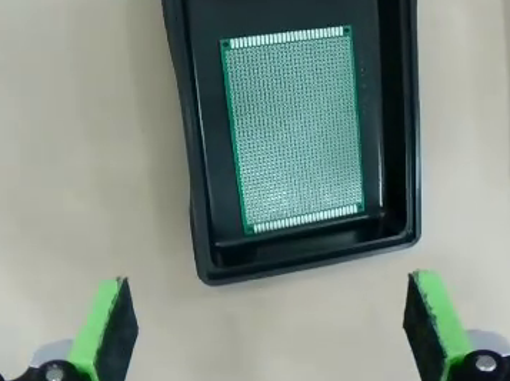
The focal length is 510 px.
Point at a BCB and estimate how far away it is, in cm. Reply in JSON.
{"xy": [292, 127], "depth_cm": 30.6}
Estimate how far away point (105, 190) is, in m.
0.29
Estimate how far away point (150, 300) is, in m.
0.31
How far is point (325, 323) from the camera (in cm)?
34.1
